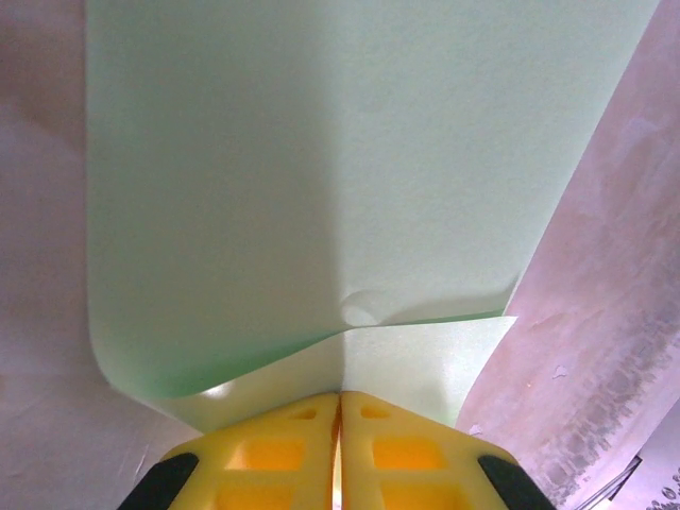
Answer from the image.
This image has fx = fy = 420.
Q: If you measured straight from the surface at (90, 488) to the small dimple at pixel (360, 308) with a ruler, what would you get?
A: 5.4 centimetres
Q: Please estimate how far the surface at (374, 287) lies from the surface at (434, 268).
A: 1.6 centimetres
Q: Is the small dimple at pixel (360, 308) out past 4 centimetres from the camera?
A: yes
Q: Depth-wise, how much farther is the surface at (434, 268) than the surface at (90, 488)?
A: 2.3 centimetres
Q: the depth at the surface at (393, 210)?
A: 7.4 centimetres
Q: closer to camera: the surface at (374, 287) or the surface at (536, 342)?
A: the surface at (374, 287)
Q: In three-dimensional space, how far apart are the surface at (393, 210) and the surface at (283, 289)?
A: 2.4 centimetres
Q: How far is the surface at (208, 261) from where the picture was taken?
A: 5.9 centimetres
